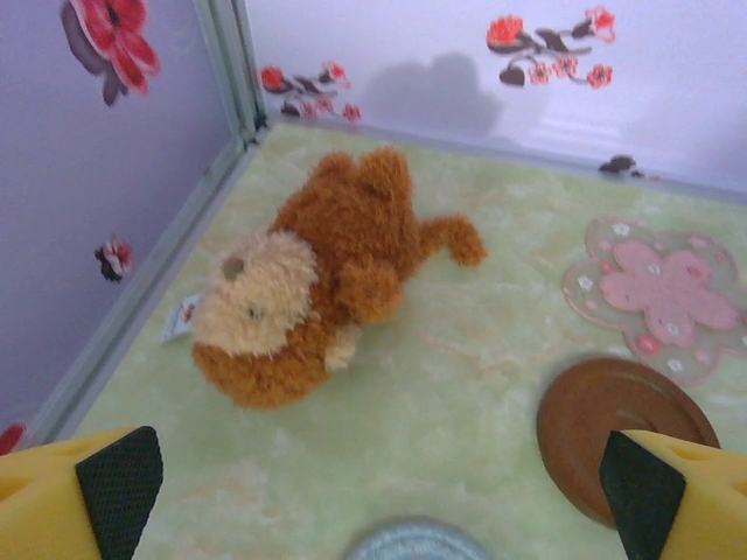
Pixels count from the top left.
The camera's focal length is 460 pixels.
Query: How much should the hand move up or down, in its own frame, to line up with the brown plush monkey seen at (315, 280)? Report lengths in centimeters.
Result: 5.9 centimeters down
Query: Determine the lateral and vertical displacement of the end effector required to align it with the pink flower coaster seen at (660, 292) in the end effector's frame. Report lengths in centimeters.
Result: 22.2 centimeters to the right, 11.3 centimeters down
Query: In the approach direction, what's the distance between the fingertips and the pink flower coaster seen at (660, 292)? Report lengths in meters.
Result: 0.247 meters
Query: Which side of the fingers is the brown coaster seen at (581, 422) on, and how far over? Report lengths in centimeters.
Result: 13.0 centimeters to the right
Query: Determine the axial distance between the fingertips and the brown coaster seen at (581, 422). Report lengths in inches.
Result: 5.7 inches
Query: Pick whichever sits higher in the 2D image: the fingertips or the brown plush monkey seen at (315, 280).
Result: the brown plush monkey seen at (315, 280)
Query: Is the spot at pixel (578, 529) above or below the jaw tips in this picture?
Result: below
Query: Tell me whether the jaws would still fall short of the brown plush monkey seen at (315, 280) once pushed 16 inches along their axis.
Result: no
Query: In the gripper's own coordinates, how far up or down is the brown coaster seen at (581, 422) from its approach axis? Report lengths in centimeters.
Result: 15.1 centimeters down
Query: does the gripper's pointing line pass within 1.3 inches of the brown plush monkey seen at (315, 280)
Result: no
